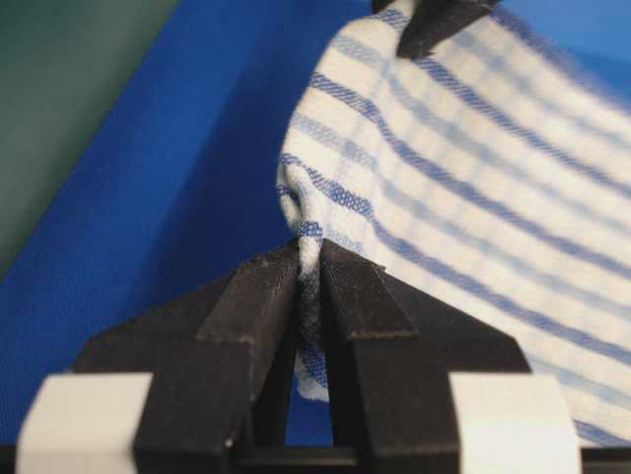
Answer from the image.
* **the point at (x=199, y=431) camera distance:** 7 cm
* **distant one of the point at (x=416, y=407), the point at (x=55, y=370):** The point at (x=55, y=370)
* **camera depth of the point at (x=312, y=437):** 21 cm
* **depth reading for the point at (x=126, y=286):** 24 cm
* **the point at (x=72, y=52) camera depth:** 26 cm
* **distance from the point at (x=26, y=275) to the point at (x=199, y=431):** 20 cm
